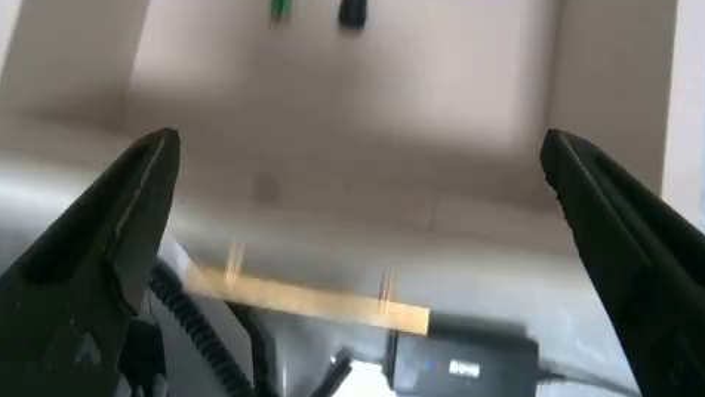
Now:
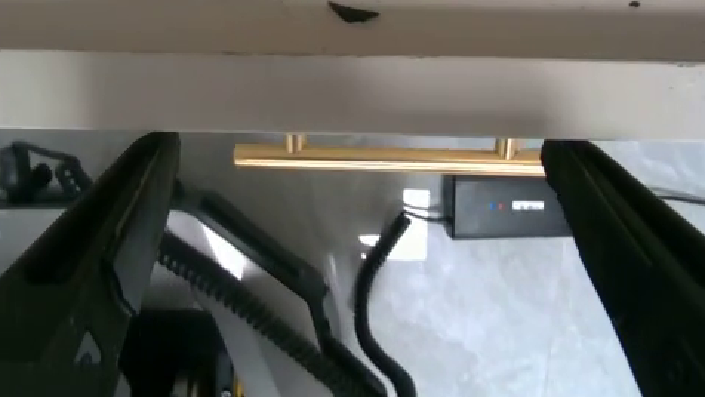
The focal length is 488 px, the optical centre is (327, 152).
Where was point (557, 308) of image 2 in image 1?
out of view
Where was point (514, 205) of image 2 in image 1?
[451, 366]
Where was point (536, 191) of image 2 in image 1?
[474, 353]
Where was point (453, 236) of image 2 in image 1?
[393, 389]
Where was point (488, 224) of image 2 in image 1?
[425, 382]
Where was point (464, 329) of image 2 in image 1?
out of view
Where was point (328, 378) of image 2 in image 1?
out of view
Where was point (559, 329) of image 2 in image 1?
out of view
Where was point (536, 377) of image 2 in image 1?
out of view
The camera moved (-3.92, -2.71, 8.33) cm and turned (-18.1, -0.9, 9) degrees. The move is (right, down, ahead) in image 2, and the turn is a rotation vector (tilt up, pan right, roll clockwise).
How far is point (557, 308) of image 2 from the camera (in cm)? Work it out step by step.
Match in image 1: out of view, so can't triangulate
Depth by eye ~ 76.6 cm
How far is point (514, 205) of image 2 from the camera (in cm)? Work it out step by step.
Match in image 1: (451, 366)
Lens distortion: small
Without the rotation = (451, 366) rotated by (18.1, 0.9, -9) degrees = (468, 180)
Shift in x = 468 - 514 = -46 px
Pixels from centre = 468 - 327 = 141 px
Depth = (focal length * move right - pixels from centre * move ahead) / shift = (488 * (-3.92) - 141 * 8.33) / (-46) = (-1912.96 - 1174.53) / (-46) = -3087.49 / (-46) = 67.1 cm
